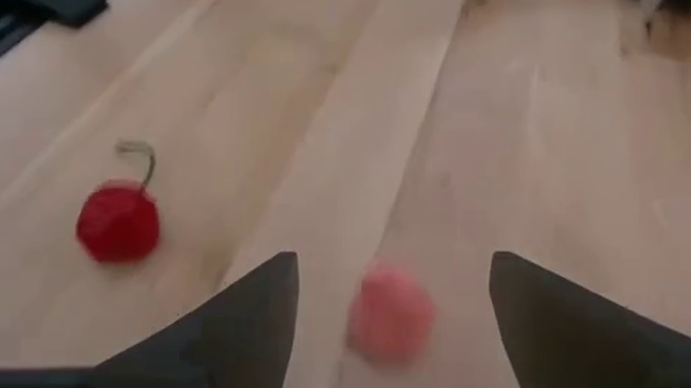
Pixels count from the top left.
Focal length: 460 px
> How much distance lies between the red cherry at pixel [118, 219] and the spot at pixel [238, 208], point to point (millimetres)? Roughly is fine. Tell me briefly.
~41 mm
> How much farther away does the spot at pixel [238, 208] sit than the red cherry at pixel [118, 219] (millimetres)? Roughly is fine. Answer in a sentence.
My estimate is 26 mm.
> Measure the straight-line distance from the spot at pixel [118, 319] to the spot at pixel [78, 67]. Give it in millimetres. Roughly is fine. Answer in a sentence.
It comes to 132 mm.
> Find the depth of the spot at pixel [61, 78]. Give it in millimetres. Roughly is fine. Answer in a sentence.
I'd estimate 211 mm.
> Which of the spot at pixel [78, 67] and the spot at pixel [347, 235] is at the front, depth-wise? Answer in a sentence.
It looks like the spot at pixel [347, 235] is nearer.
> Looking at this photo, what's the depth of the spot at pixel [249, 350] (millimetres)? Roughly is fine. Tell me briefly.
Depth: 72 mm.
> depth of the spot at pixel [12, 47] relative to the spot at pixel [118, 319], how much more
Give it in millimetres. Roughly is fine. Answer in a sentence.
The gap is 75 mm.
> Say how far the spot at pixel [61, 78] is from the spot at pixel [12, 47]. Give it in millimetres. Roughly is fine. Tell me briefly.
About 37 mm, straight-line.
